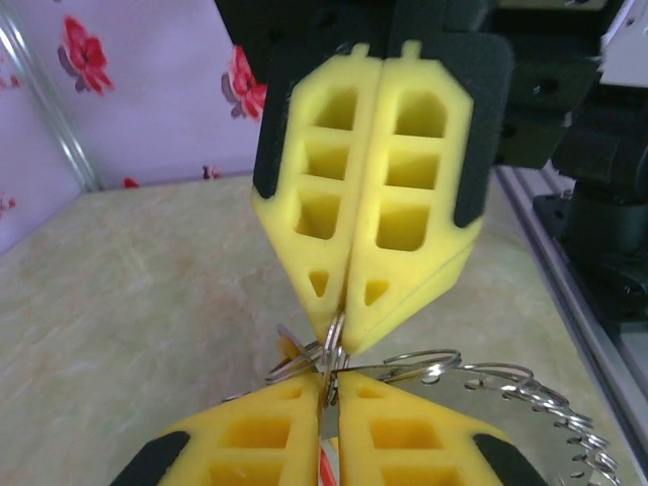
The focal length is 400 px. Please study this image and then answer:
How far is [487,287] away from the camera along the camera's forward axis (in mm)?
359

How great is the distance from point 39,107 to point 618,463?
34.63 inches

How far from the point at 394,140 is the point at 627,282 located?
0.329m

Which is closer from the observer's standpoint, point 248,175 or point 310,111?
point 310,111

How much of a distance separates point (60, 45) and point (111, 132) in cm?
15.0

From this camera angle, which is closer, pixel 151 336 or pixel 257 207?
pixel 257 207

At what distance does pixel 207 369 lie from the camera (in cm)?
33.6

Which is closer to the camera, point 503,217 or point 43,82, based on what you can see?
point 503,217

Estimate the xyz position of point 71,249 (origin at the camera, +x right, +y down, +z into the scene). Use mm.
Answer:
(-360, 10, 562)

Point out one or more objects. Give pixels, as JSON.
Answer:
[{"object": "keys", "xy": [326, 471]}]

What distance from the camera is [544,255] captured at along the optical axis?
1.255 ft

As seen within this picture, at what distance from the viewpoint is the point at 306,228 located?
0.096m

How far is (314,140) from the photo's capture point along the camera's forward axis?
3.43 inches

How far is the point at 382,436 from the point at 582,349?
0.299 meters

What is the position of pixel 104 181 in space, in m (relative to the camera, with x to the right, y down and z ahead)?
(-0.435, -0.121, 0.784)

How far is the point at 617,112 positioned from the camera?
281mm

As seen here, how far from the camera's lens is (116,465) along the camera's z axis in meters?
0.277

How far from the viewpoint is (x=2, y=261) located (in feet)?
1.859
